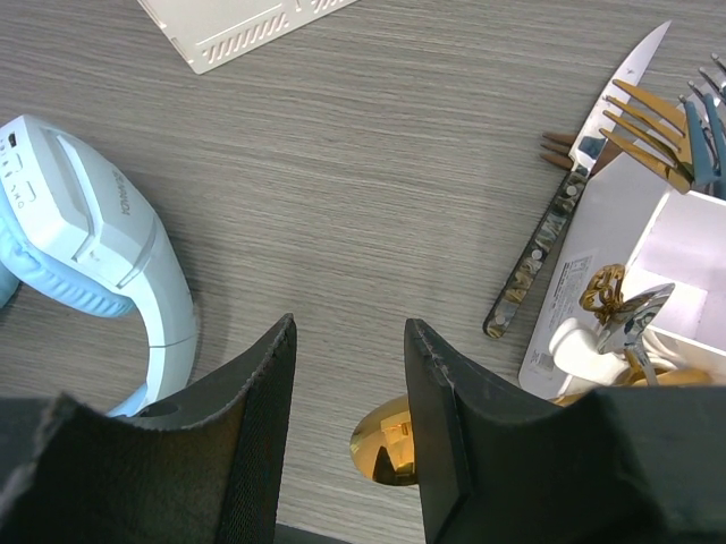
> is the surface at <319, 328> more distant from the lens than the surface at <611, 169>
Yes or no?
Yes
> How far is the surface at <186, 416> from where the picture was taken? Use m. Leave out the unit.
0.072
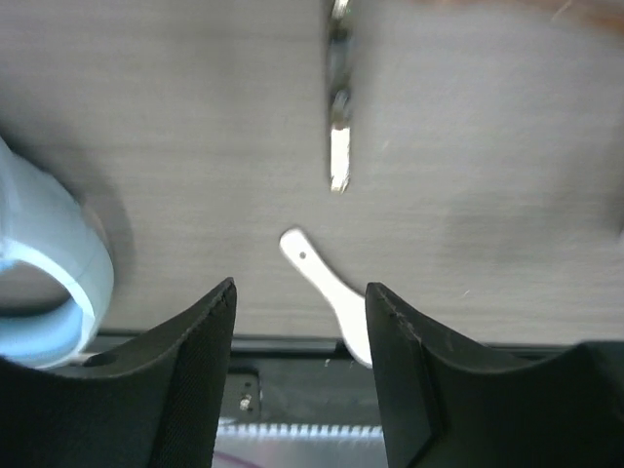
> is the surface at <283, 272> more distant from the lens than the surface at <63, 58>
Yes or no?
Yes
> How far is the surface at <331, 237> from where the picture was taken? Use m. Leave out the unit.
0.270
